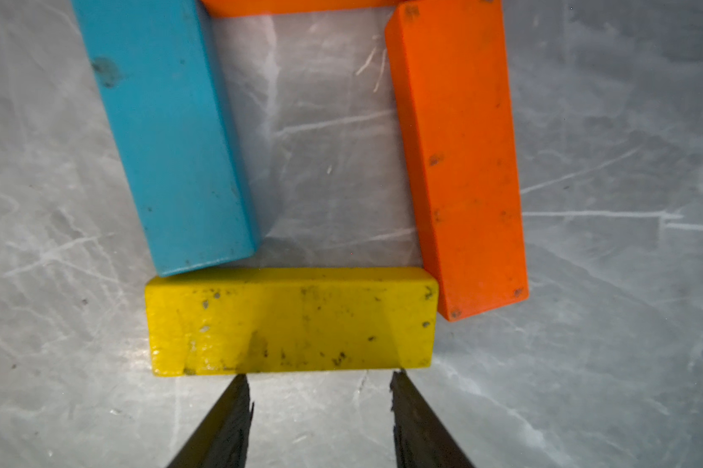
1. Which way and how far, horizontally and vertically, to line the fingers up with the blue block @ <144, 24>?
46 mm left, 99 mm up
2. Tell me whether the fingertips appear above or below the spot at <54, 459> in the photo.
Above
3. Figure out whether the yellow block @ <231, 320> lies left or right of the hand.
Left
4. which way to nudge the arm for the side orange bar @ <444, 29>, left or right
Right
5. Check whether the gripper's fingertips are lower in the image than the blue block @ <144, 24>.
Yes
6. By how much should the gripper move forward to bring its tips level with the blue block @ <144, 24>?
22 mm
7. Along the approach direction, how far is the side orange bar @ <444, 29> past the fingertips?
30 mm
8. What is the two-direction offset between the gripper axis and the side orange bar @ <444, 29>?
33 mm right, 99 mm up
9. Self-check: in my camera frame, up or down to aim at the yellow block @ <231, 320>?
Up
